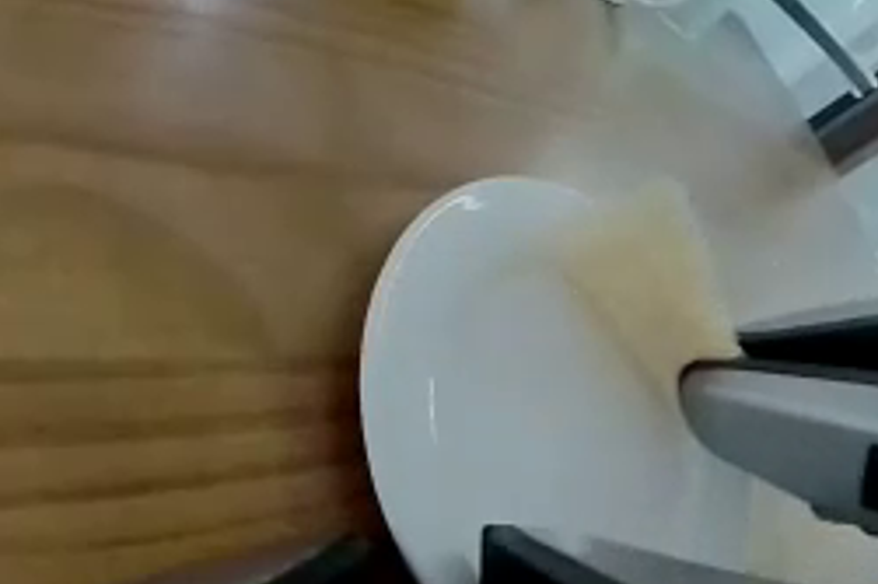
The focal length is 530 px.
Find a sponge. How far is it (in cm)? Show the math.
Location: (641, 274)
Edge pixels: (593, 319), (715, 267)
Size in the image = √((715 - 593)² + (319 - 267)²) = 133 px
Physical size ≈ 4.2 cm
Depth = focal length · physical size / size in the image = 530 · 4.2 / 133 = 16.7 cm
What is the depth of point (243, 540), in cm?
9.9
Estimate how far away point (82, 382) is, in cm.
9.5
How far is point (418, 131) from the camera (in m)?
0.175
